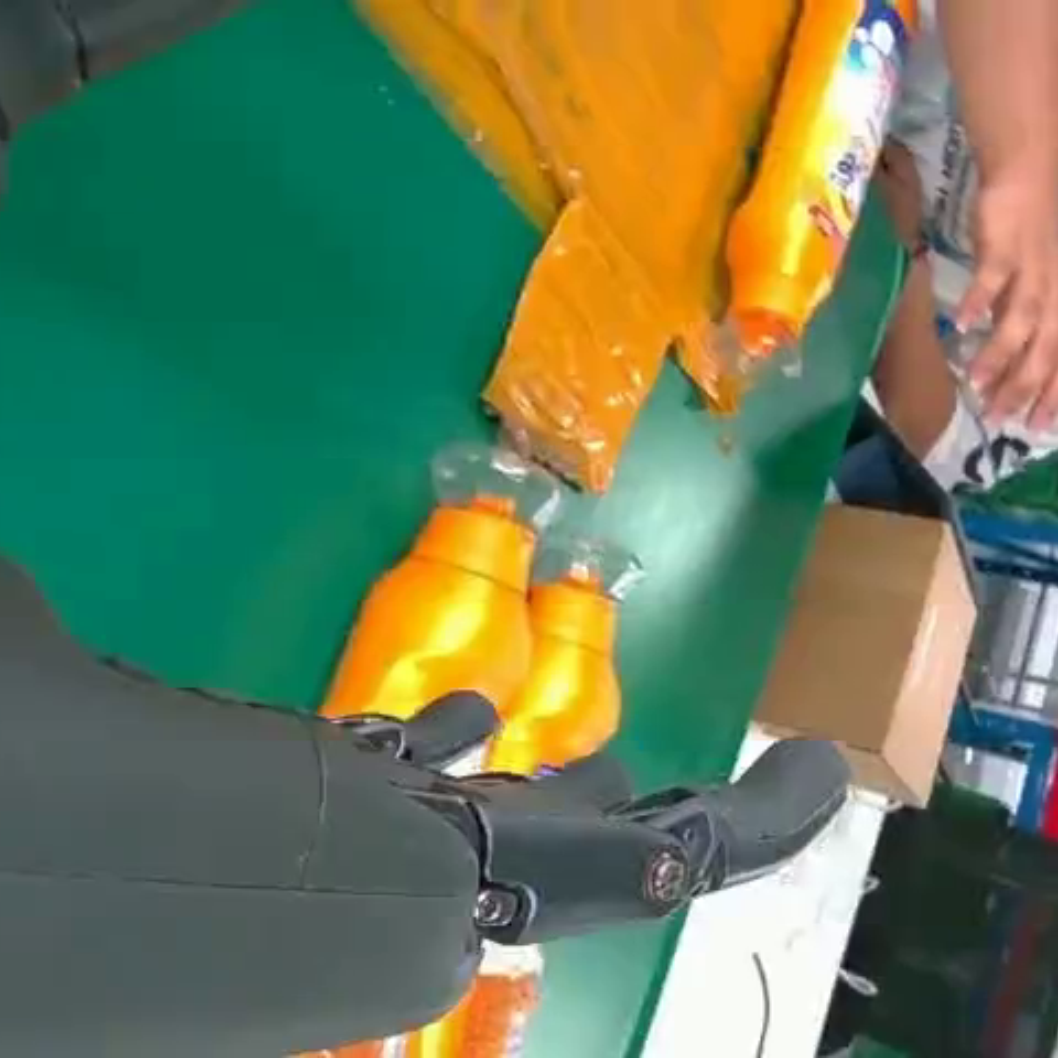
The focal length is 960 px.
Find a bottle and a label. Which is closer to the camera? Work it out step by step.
Bottle: pixel (439, 640), depth ~ 39.0 cm
Label: pixel (860, 93), depth ~ 58.9 cm
Comparison: 39.0 < 58.9
Closer to the camera: bottle
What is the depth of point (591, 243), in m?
0.495
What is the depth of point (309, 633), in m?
0.395
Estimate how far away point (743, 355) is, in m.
0.602
